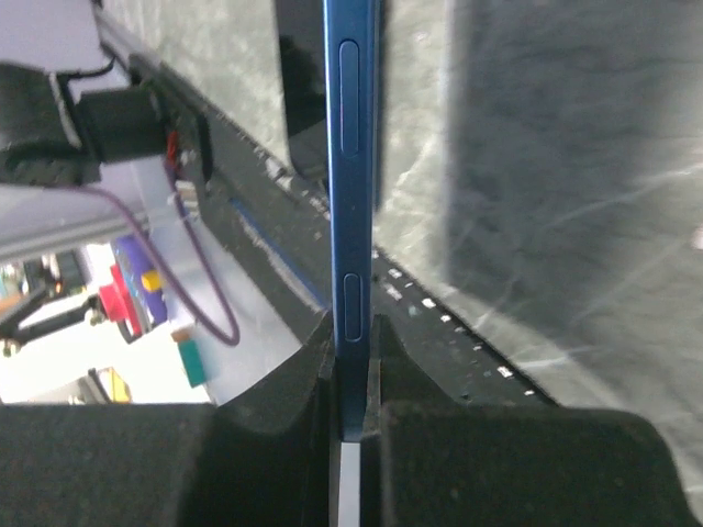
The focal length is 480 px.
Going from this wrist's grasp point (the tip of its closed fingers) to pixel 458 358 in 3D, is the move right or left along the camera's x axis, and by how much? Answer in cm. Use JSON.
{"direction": "right", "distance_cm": 3.9}

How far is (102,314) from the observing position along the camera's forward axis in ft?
4.459

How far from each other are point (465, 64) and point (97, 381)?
10.389 ft

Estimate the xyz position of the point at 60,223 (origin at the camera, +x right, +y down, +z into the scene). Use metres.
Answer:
(-0.424, -0.059, 0.717)

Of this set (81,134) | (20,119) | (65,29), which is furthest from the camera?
(65,29)

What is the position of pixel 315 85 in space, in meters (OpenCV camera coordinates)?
(-0.015, -0.075, 0.200)

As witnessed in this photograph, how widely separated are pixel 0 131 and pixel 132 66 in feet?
0.576

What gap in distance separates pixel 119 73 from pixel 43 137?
28.2 centimetres

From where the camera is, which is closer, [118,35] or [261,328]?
[261,328]

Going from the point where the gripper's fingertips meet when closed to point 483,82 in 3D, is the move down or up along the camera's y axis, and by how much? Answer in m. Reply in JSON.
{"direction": "up", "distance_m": 0.071}

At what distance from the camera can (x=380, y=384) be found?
8.7cm

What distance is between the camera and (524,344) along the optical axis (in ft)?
0.504

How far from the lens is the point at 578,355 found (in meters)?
0.136

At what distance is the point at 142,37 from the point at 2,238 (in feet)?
1.311

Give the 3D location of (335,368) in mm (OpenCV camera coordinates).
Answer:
(-3, 22, 98)

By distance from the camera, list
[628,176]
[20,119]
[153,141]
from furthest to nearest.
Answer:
[153,141] → [20,119] → [628,176]

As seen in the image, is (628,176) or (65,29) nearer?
(628,176)

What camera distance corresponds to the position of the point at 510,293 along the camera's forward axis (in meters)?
0.153

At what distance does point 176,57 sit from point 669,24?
381 mm

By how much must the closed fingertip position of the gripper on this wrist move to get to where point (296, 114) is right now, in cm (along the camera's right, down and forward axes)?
(-2.9, -8.7, 7.4)

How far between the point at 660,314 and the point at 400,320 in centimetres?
11.6

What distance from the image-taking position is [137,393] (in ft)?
8.976

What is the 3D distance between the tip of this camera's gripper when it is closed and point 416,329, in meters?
0.061

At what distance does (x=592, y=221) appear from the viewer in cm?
12.0

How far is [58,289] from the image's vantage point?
1.325m

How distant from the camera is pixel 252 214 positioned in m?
0.344
